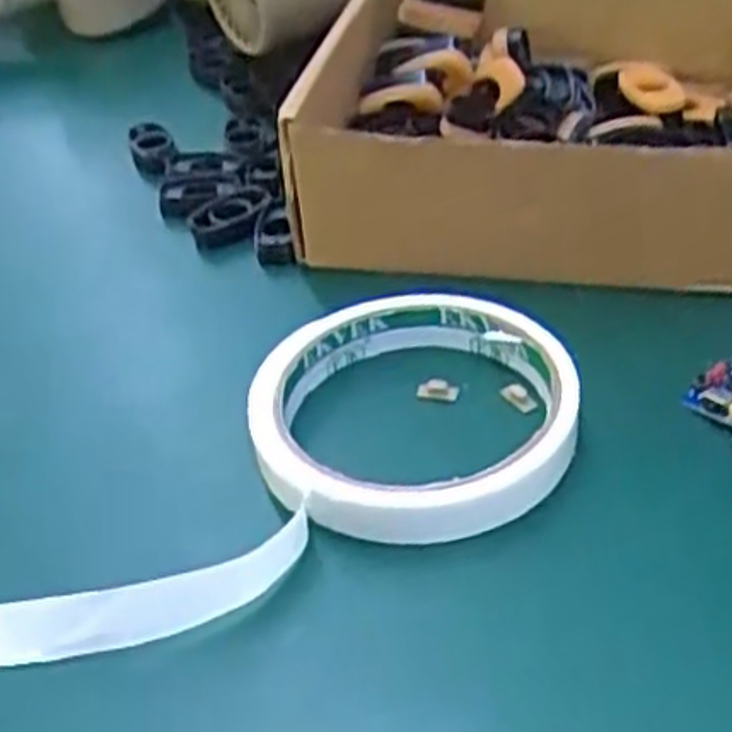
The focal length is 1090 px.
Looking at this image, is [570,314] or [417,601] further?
[570,314]

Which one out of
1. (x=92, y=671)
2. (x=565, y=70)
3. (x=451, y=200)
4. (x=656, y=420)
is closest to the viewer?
(x=92, y=671)

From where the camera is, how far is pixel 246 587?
0.885ft

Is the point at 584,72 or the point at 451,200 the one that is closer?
the point at 451,200

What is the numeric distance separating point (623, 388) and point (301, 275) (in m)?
0.125

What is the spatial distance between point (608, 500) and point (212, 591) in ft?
0.357

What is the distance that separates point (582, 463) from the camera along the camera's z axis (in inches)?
11.96

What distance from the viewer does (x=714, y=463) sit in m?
0.299

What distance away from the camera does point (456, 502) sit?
278 millimetres

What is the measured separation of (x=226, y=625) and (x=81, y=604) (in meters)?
0.035

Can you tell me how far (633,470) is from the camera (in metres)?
0.304

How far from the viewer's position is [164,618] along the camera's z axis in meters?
0.264

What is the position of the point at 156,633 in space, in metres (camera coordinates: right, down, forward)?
(-0.051, 0.065, 0.265)

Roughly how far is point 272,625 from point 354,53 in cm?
22.7

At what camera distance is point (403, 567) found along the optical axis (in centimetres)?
28.6

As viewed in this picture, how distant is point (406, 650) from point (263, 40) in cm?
30.7

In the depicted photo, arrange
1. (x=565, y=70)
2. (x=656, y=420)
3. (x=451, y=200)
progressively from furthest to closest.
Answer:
(x=565, y=70) > (x=451, y=200) > (x=656, y=420)

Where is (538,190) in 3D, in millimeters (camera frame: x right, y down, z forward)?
(53, -54, 338)

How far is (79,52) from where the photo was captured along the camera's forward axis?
535 millimetres

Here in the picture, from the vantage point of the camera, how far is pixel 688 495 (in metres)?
0.293

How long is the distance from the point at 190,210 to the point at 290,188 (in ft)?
0.174

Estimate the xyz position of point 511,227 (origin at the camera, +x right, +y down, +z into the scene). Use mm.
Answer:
(47, -44, 353)

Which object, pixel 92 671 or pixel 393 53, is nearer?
pixel 92 671
